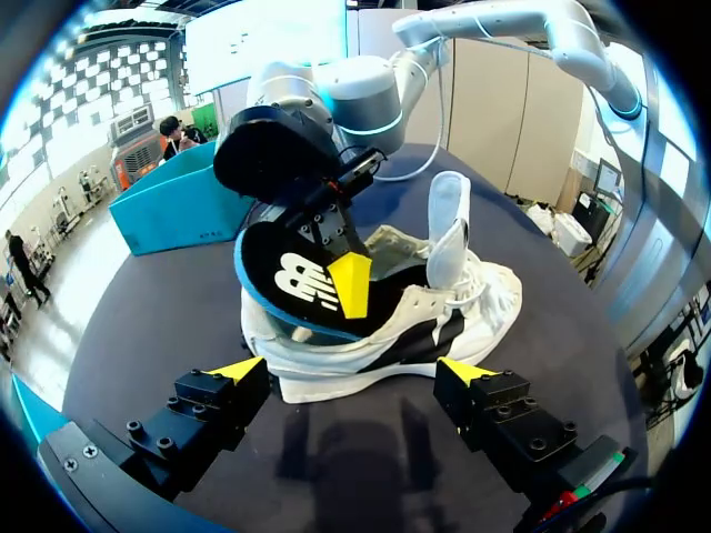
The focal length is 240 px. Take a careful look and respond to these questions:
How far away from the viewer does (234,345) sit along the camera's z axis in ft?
0.760

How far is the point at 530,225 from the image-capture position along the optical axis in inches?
16.14

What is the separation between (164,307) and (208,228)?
159mm

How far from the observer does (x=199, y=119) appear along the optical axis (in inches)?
124.08

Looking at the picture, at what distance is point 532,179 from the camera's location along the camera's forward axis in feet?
6.286

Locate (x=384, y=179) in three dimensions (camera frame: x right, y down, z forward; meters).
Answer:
(0.078, -0.229, 0.546)

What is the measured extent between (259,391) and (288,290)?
54 millimetres

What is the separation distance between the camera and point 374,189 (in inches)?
19.97

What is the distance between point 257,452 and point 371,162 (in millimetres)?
259

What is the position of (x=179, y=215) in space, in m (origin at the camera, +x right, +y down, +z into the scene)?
(-0.309, -0.100, 0.325)

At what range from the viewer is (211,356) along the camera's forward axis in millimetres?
219

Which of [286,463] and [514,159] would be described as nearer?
[286,463]

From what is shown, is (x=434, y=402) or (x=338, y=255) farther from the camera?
(x=434, y=402)

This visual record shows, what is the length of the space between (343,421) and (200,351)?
18.1 cm

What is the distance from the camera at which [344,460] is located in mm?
150

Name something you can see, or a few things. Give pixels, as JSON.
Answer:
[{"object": "tongue", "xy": [447, 217]}]

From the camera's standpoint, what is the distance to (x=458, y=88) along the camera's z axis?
1417mm

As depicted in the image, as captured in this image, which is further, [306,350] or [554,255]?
[554,255]
